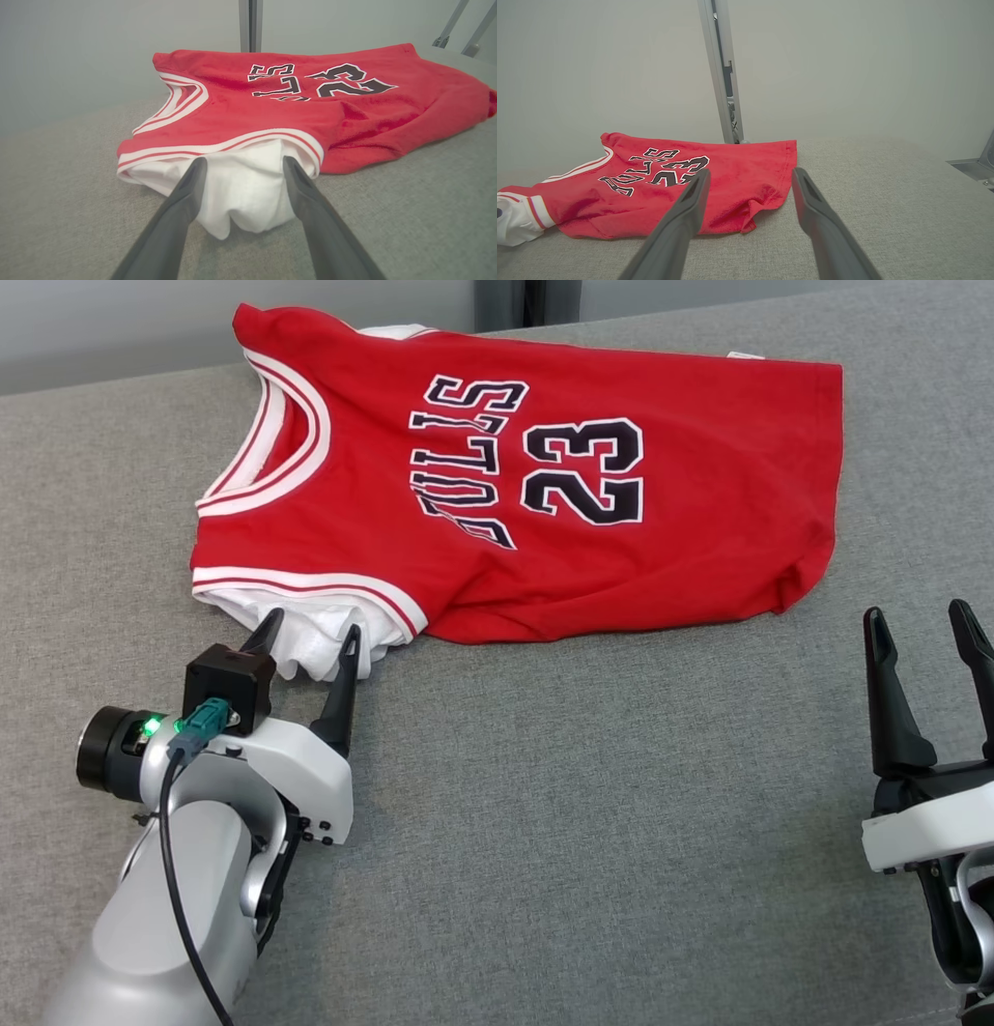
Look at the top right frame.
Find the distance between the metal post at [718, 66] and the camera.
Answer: 61.5 cm.
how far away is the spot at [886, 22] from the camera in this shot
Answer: 54.8 cm.
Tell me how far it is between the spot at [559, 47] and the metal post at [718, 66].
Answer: 44.7 cm.
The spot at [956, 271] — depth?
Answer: 15.0 cm.
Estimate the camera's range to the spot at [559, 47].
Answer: 57.4 cm.
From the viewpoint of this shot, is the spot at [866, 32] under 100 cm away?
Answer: Yes.
